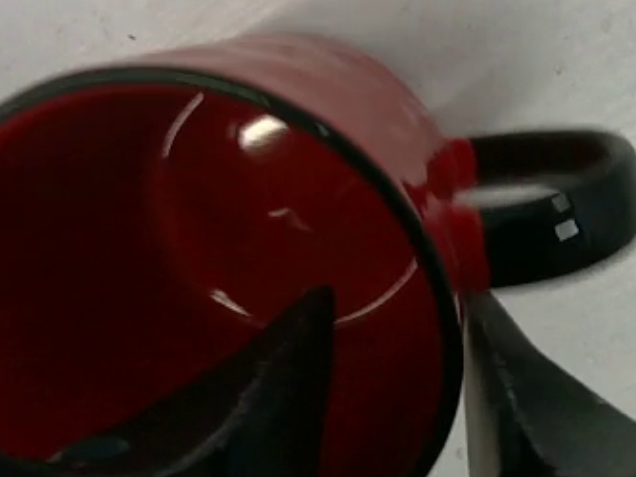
So how far away from us is the spot at (16, 355) in this picture?
(A) 238mm
(B) 45mm
(C) 78mm
(D) 137mm
(D) 137mm
So how far away from us is the red mug seen at (173, 257) in this picture?
(A) 256mm
(B) 362mm
(C) 127mm
(D) 180mm
(D) 180mm
So how far away from us is the spot at (533, 62) in this picture?
(A) 332mm
(B) 639mm
(C) 173mm
(C) 173mm
So how far away from us is the spot at (363, 146) in this picture?
(A) 167mm
(B) 65mm
(C) 104mm
(C) 104mm
So how far away from us is the spot at (22, 355) in this picture?
(A) 227mm
(B) 138mm
(C) 51mm
(D) 84mm
(B) 138mm
So how far away from us is the spot at (456, 108) in this picture?
(A) 106mm
(B) 307mm
(C) 62mm
(D) 181mm
(D) 181mm
i need the depth for the spot at (552, 322)
(A) 195mm
(B) 120mm
(A) 195mm
